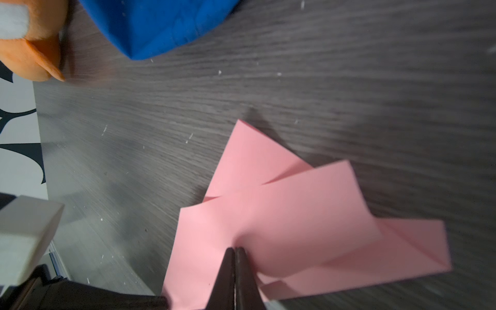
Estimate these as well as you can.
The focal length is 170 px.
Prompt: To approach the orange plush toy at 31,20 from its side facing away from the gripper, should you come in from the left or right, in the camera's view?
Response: left

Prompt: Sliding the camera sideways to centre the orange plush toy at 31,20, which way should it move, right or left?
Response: left

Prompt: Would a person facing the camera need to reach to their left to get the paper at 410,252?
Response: yes

